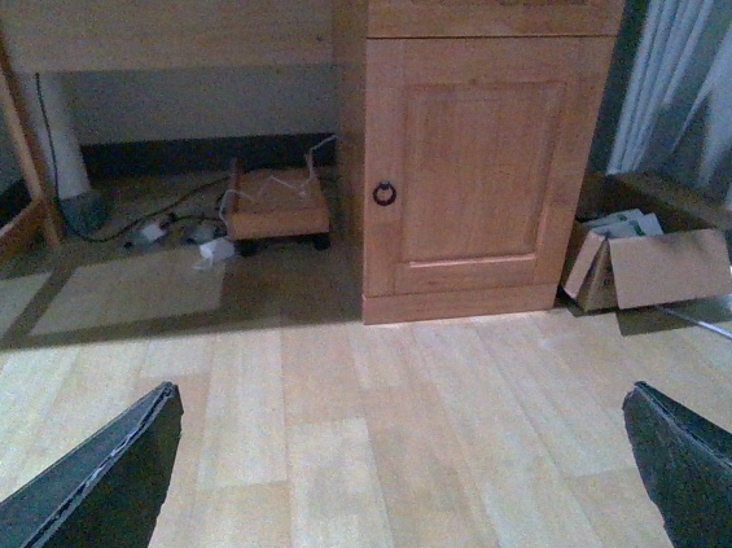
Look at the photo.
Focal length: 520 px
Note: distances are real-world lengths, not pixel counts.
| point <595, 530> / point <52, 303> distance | 44.2 inches |
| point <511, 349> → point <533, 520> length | 14.5 inches |
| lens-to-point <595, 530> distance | 25.5 inches |
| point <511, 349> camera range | 38.4 inches |
